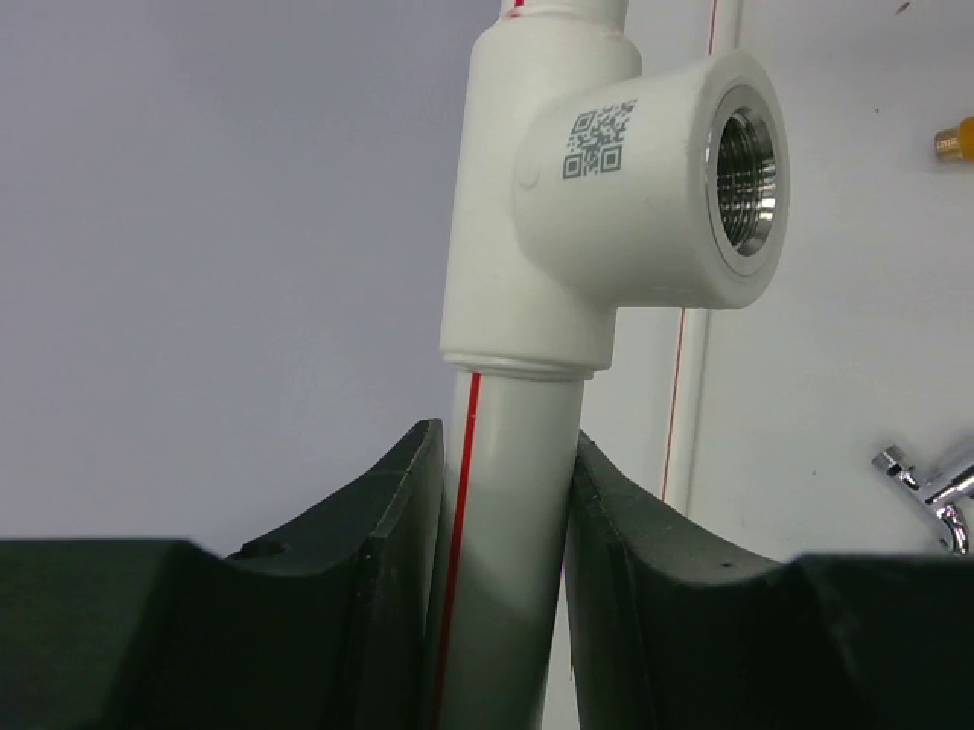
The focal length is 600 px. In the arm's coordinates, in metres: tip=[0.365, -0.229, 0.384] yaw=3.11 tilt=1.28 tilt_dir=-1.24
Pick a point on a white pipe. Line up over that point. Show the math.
White pipe: pixel (688, 387)
Going straight down, the gripper lands at: (928, 481)
Error right in the image ≈ -0.166 m
Error up in the image ≈ 0.087 m
Image right, in the arm's axes = (cos(yaw), sin(yaw)) = (cos(3.11), sin(3.11)) = (-1.000, 0.032)
Image up, in the arm's axes = (-sin(yaw), cos(yaw)) = (-0.032, -1.000)
Move = error right × image right + error up × image up = -0.166 × (-1.000, 0.032) + 0.087 × (-0.032, -1.000) = (0.163, -0.092) m
Target = tip + move = (0.365, -0.229) + (0.163, -0.092) = (0.528, -0.321) m
Length of the move = √(0.163² + (-0.092)²) = 0.187 m
Lined up before the move (within 0.02 m)? 0.187 ≥ 0.02, so no
